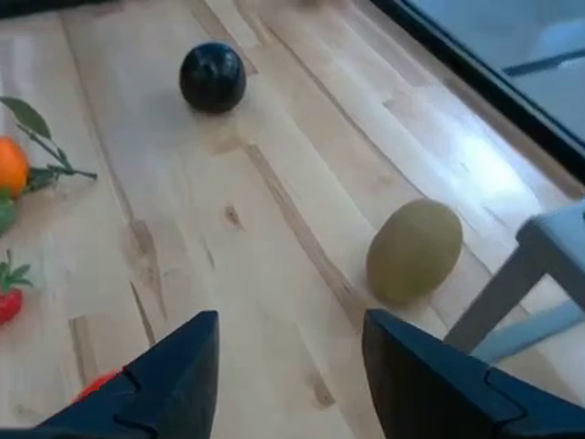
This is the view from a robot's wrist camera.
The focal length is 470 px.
1. If the brown kiwi were dragged vertically to the bottom of the photo, would the bottom-right quarter contain it?
yes
2. If something struck the brown kiwi on its left as seen in the photo, would the brown kiwi move toward the middle or the edge of the frame?
the edge
3. Which side of the photo, bottom or top, should a crop start from so that the dark round plum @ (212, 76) disappears before the brown kiwi?
top
